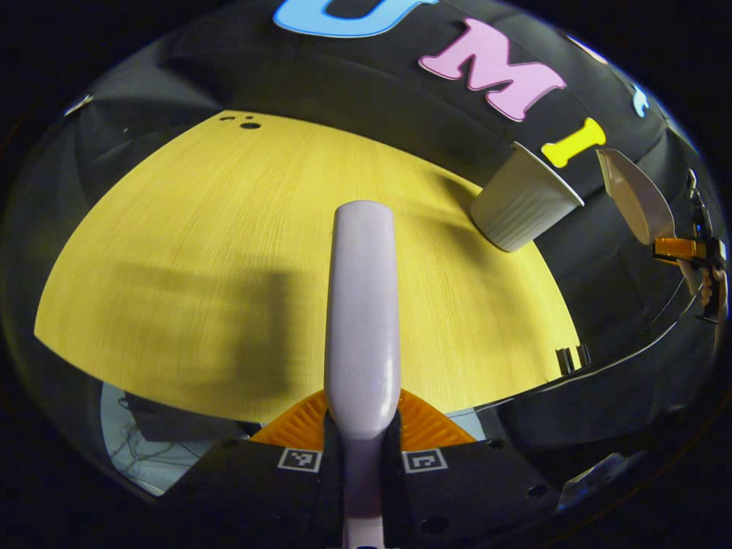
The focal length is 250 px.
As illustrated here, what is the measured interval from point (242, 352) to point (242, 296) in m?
0.07

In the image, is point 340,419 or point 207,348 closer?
point 340,419

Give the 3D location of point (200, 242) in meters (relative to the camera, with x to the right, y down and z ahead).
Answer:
(-0.191, -0.044, 0.232)

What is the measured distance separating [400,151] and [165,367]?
0.81 metres

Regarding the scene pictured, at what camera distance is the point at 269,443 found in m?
0.07

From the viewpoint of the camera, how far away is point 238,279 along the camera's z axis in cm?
23.2

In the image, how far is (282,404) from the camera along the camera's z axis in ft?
0.59

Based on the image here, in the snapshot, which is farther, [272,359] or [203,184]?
[203,184]

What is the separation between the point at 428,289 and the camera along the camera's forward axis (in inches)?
13.66

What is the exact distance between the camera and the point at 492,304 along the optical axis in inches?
15.72

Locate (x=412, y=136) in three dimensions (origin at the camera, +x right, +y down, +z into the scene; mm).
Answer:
(140, -470, 612)

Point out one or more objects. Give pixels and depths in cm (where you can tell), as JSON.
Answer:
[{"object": "black clip", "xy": [567, 361]}, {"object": "bin", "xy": [524, 205], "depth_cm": 47.6}, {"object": "small white broom", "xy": [363, 305], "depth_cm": 11.6}, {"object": "dustpan", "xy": [634, 194]}, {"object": "yellow desktop", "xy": [177, 229], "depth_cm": 22.6}]

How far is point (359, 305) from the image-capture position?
11.6 cm

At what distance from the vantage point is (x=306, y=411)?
104 mm

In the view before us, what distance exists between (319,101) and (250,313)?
647 mm

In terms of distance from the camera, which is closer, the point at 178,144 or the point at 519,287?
the point at 178,144

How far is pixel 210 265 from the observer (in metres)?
0.23

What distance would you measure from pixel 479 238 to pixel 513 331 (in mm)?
268
